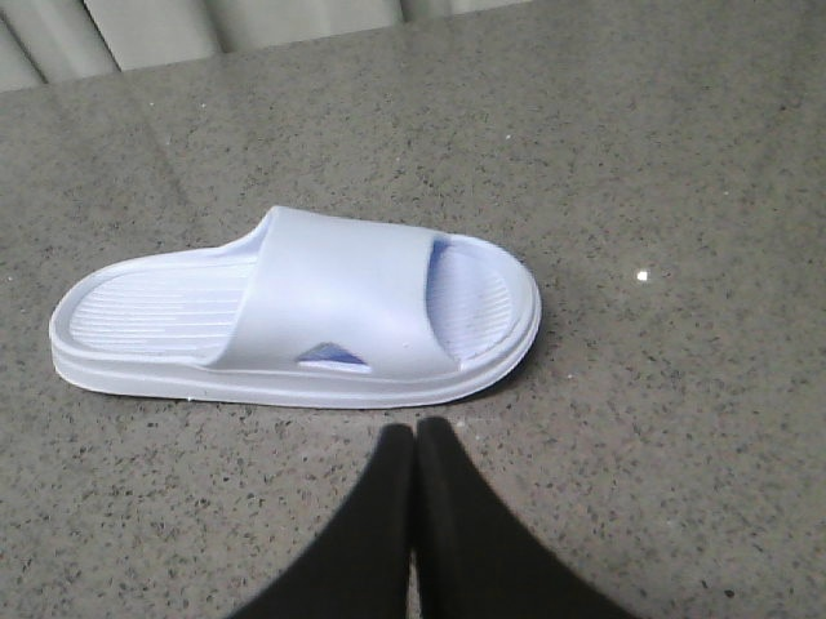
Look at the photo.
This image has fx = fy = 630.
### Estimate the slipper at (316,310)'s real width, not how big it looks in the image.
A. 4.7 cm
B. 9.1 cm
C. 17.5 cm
B.

